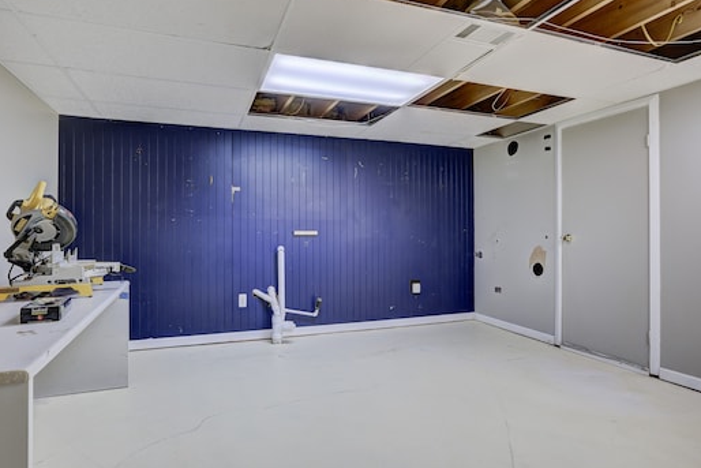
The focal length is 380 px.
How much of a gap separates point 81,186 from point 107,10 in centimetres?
221

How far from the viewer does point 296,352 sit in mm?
3665

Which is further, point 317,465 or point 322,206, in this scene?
point 322,206

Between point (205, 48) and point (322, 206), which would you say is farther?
point (322, 206)

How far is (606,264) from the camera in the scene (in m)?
3.63

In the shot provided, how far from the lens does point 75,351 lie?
260 centimetres

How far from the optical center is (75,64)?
236cm

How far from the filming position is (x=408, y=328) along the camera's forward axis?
15.4 ft

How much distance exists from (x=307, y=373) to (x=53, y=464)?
67.9 inches

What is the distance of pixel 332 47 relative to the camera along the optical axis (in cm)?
227

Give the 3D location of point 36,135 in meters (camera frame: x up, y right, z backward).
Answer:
(0.78, -2.51, -2.86)

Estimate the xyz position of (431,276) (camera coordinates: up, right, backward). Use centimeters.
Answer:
(-53, 101, -496)

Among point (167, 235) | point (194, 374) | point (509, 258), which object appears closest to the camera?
point (194, 374)

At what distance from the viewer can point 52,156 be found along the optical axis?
322 cm

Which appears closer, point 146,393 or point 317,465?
point 317,465

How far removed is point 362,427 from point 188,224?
263 centimetres

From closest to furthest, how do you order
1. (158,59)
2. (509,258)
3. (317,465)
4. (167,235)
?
(317,465) → (158,59) → (167,235) → (509,258)

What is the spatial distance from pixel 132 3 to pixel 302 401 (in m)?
2.50

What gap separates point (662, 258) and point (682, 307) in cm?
38

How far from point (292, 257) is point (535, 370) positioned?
2.51 metres

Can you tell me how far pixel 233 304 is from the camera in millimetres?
3976

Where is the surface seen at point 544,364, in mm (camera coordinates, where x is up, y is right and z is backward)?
(-1130, 1664, -3475)

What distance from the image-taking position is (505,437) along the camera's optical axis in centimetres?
223
